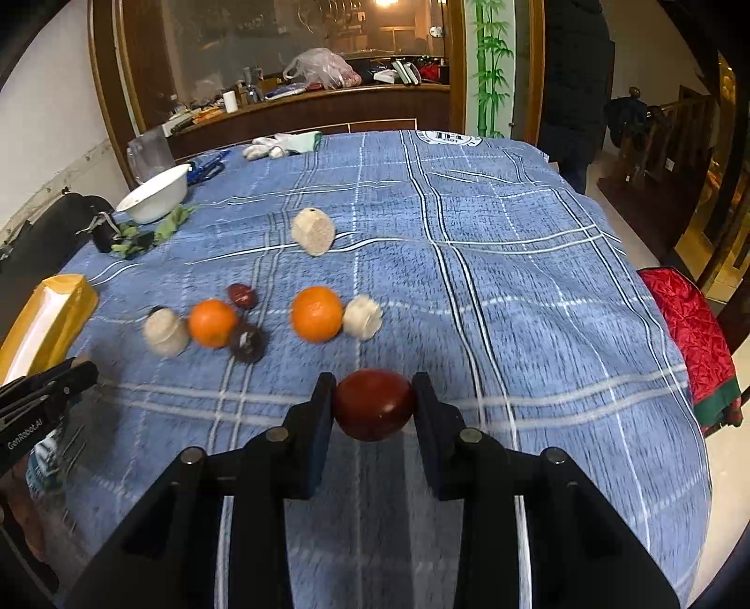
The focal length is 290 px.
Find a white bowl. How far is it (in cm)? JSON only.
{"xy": [165, 191], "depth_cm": 33.2}
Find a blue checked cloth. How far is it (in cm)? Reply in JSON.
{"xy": [506, 288], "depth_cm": 18.6}
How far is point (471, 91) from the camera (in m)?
0.721
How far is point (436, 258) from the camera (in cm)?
21.9
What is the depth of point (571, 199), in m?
0.239
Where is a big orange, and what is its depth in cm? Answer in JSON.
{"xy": [316, 315], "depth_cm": 16.7}
